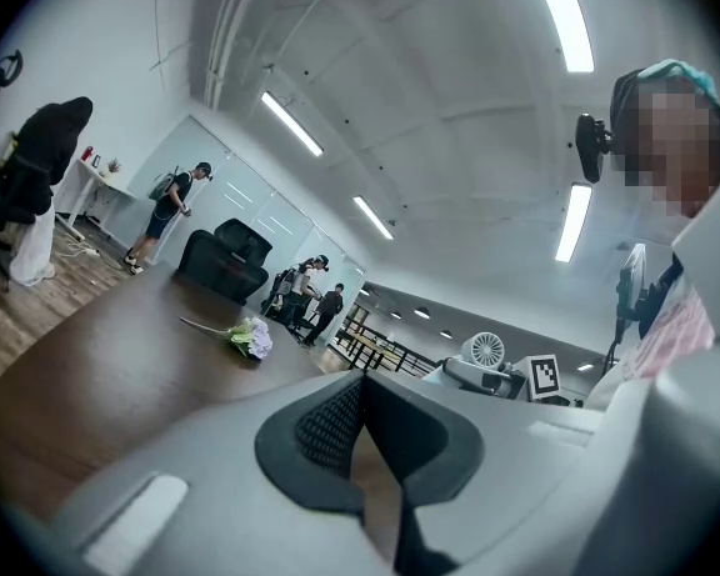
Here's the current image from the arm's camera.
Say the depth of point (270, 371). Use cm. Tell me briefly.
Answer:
Point (270, 371) is at a depth of 54.0 cm.
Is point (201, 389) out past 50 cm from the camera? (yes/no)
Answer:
No
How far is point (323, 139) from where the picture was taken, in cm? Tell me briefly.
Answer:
From the viewpoint of this photo, point (323, 139) is 302.1 cm away.
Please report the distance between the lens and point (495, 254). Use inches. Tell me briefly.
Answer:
Point (495, 254) is at a depth of 138.0 in.
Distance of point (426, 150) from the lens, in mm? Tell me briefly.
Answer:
The range from the camera to point (426, 150) is 2539 mm.
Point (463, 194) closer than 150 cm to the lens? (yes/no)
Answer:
No
